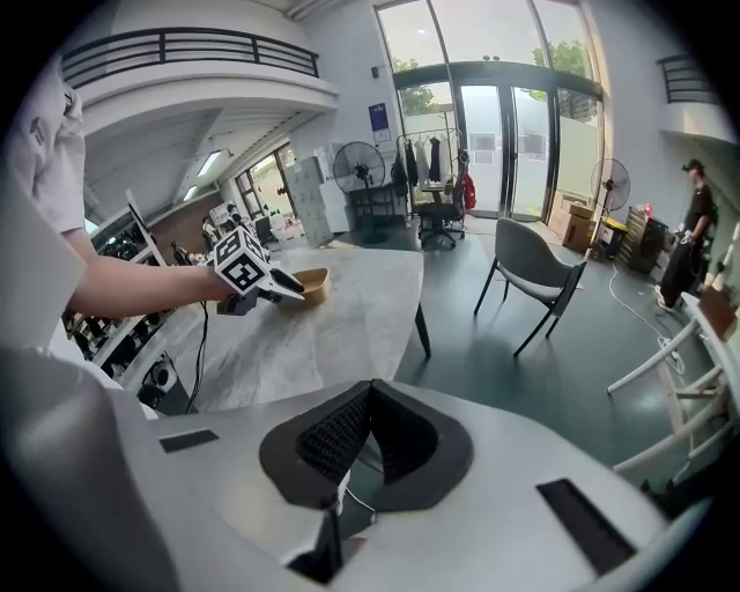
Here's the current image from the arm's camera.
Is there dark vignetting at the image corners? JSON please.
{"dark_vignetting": true}
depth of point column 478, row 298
1.4 m
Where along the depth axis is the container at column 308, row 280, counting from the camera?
0.5 m
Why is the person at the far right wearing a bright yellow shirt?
The person at the far right is wearing a dark shirt, not a bright yellow one.
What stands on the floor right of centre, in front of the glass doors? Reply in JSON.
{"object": "chair"}
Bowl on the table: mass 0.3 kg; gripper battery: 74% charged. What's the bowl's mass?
0.3 kg
